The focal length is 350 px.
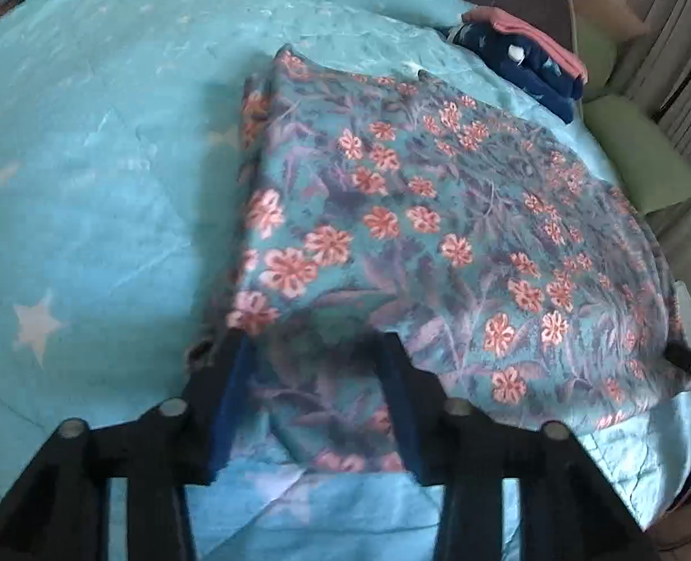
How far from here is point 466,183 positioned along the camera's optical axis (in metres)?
0.20

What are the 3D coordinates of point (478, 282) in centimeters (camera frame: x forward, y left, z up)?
(15.3, -6.1, -0.2)

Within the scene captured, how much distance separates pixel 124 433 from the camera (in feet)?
0.22

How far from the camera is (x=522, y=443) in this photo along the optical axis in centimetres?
7.2

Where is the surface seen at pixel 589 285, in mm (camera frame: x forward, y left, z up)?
(199, -169, -7)

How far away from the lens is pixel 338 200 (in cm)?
15.2

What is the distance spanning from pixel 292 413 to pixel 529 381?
10.9 centimetres

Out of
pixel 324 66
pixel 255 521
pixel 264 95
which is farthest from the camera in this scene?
pixel 324 66

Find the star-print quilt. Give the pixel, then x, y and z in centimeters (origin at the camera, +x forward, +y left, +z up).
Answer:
[41, 179], at (12.9, 16.1, 5.1)

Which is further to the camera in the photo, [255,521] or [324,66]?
[324,66]

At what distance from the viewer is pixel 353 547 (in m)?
0.10

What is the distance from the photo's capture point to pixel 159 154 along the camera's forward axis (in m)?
0.15

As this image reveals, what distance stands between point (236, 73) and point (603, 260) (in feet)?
1.06

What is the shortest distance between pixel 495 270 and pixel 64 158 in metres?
0.24

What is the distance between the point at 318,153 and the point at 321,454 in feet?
0.42

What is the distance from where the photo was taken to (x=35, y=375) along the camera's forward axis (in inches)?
3.40

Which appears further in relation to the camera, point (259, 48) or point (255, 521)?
point (259, 48)

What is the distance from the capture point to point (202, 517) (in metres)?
0.09
